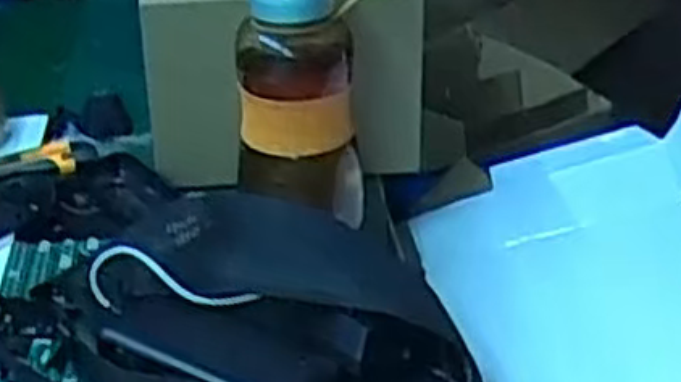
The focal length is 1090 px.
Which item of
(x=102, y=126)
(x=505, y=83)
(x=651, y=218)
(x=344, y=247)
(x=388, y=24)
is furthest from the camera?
(x=505, y=83)

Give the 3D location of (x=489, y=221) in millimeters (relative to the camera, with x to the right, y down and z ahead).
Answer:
(133, 27, 971)

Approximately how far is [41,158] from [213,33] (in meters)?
0.182

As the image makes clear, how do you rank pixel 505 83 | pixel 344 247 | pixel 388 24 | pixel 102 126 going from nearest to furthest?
pixel 344 247 → pixel 388 24 → pixel 102 126 → pixel 505 83

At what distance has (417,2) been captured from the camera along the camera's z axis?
89.6 centimetres

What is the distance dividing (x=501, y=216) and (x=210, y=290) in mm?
334

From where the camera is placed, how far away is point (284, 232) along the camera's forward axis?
767 mm

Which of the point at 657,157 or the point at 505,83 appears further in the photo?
the point at 505,83

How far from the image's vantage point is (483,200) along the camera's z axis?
982mm

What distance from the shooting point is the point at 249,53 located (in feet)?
2.401

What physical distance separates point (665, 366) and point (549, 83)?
0.624 meters

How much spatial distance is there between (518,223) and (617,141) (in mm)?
112

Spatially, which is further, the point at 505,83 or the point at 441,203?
the point at 505,83

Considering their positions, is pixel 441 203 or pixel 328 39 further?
pixel 441 203

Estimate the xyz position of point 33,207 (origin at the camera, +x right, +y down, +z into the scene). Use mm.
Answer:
(-244, 13, 859)

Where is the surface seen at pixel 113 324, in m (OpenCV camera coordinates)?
(-0.149, 0.088, 0.712)

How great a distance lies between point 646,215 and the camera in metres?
0.923

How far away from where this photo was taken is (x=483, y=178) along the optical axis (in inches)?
39.04

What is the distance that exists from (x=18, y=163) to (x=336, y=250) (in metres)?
0.318

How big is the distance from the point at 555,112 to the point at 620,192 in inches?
19.67

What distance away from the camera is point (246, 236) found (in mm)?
780

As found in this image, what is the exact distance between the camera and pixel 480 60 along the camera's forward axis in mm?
1574

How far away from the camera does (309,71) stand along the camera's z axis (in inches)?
29.88
